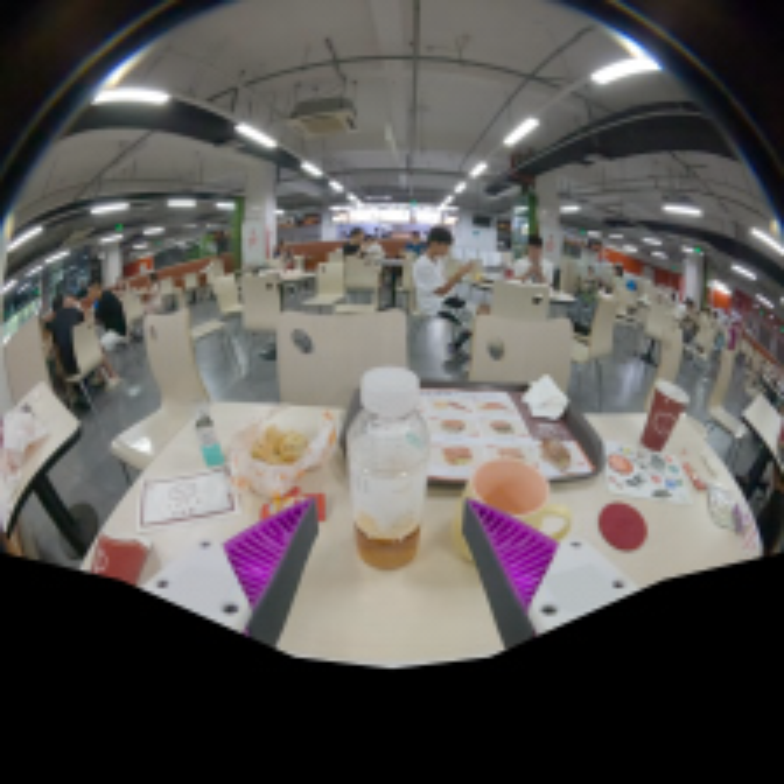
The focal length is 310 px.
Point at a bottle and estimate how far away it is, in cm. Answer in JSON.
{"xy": [386, 442], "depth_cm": 21.5}
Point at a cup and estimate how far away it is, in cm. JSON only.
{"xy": [516, 488], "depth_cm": 30.8}
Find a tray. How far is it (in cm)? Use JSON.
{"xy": [582, 428], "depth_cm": 46.5}
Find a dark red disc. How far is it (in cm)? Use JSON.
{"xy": [621, 526], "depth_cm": 29.1}
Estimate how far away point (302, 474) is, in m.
0.414
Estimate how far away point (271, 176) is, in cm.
536.0
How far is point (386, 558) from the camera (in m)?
0.268
